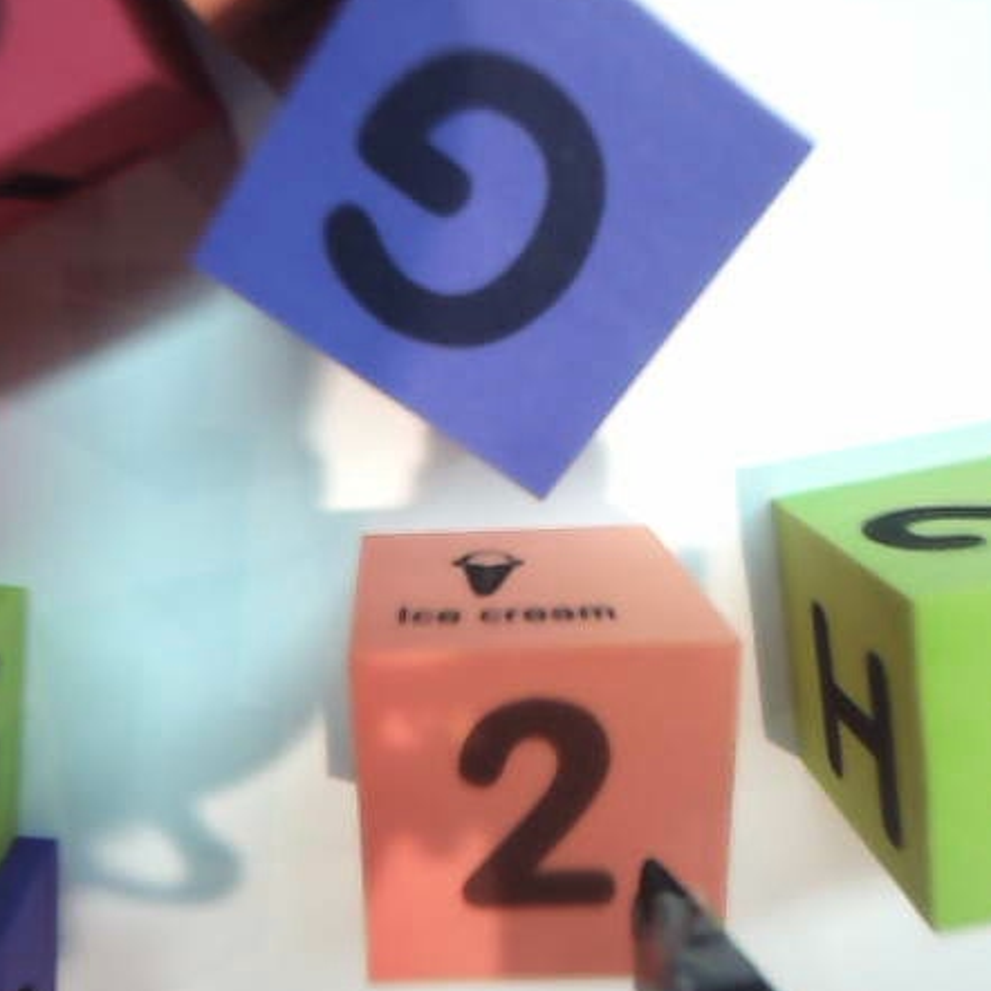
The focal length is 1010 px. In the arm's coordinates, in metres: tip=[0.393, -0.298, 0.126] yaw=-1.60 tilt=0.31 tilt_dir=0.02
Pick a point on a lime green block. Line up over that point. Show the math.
Lime green block: at (938, 588)
Where the gripper would land: (329, 725)
Error right in the image ~ 0.076 m
Error up in the image ~ 0.020 m
Image right, in the arm's axes = (cos(yaw), sin(yaw)) = (cos(-1.60), sin(-1.60)) = (-0.029, -1.000)
Image up, in the arm's axes = (-sin(yaw), cos(yaw)) = (1.000, -0.029)
Move = error right * image right + error up * image up = 0.076 * (-0.029, -1.000) + 0.020 * (1.000, -0.029) = (0.018, -0.077) m
Target = tip + move = (0.393, -0.298) + (0.018, -0.077) = (0.411, -0.375) m
Length of the move = sqrt(0.018**2 + (-0.077)**2) = 0.079 m
Lined up already (within 0.02 m)? 0.079 >= 0.02, so no
